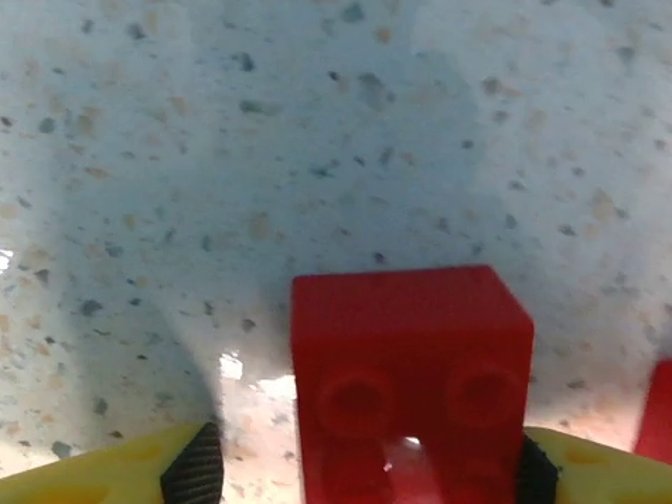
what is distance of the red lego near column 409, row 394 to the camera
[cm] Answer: 7.3 cm.
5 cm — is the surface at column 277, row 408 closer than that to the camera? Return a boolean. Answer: False
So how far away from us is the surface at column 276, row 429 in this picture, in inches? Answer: 3.8 in.
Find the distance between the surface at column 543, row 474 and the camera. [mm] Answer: 72 mm.
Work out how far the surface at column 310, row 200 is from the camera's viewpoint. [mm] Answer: 81 mm.
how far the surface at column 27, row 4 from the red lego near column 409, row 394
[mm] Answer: 70 mm.
